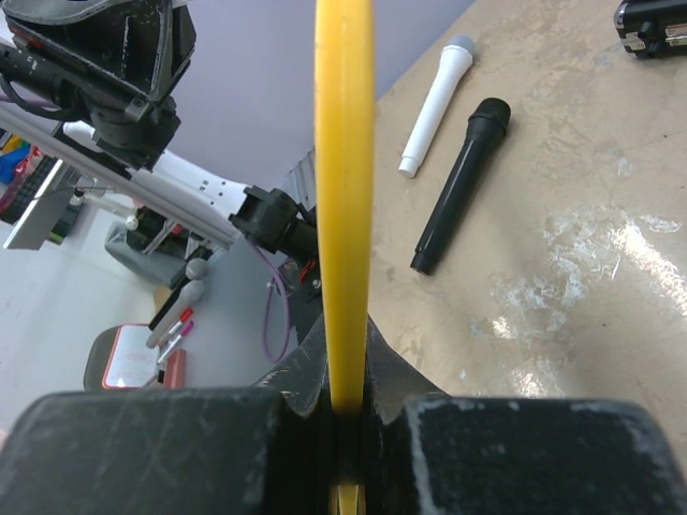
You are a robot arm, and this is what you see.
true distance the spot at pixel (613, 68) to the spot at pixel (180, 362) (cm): 87.5
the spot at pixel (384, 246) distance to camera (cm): 60.4
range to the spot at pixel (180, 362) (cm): 87.6
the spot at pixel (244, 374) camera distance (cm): 70.1
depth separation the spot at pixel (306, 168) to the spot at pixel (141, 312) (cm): 183.2
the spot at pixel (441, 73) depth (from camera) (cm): 63.2
